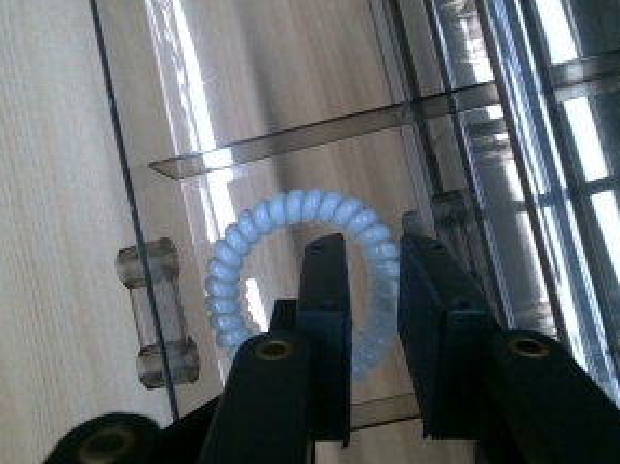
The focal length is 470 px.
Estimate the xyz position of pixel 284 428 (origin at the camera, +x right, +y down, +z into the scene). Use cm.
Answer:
(-0.3, 2.3, 5.4)

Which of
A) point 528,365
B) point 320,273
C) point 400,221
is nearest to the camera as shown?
point 528,365

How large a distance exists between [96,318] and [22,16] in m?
0.138

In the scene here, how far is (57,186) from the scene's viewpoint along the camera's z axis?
0.679 ft

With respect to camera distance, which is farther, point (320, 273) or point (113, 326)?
point (113, 326)

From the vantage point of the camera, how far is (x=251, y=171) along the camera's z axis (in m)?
0.202

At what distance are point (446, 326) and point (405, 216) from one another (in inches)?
5.02

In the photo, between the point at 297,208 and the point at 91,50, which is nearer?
the point at 297,208

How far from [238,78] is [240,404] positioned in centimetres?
17.3

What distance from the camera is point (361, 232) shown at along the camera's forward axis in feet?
0.420

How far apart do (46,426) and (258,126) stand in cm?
15.5

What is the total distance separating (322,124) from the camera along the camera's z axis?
20.0 centimetres

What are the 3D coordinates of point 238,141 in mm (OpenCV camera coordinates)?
(-30, -39, 203)

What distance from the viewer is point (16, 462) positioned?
199 mm

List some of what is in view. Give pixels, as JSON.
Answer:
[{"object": "clear bar handle", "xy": [156, 311]}]

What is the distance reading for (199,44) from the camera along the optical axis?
0.682ft

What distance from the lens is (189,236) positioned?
202mm

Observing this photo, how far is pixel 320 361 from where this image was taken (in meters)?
0.076
